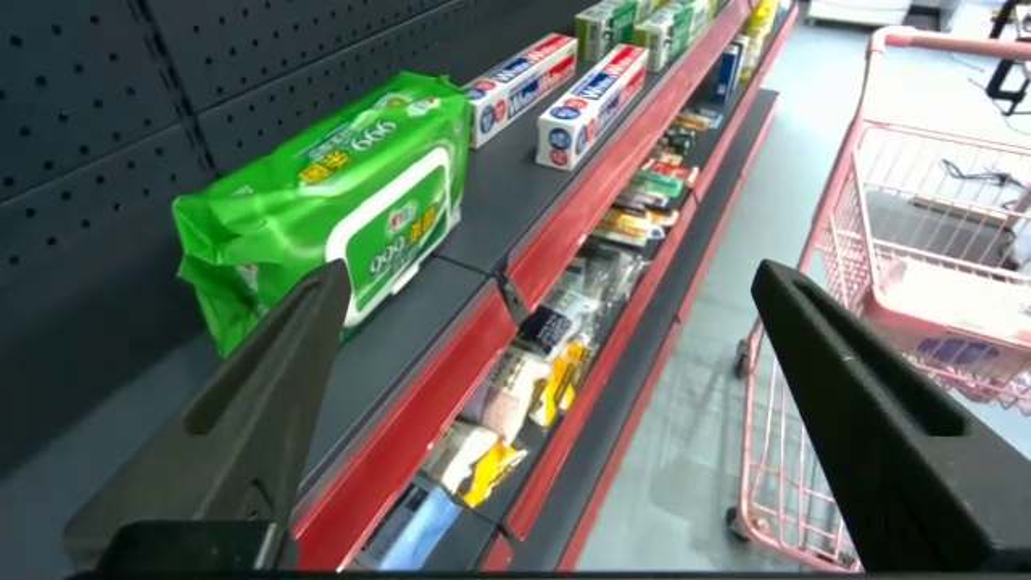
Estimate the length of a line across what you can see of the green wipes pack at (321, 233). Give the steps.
Real size ≈ 19.1 cm
Edge pixels: (200, 301), (466, 152)
Size in pixels = √((466 - 200)² + (301 - 152)²) = 305 px
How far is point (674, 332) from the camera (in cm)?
139.1
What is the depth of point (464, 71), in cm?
74.1
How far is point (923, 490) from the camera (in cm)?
7.4
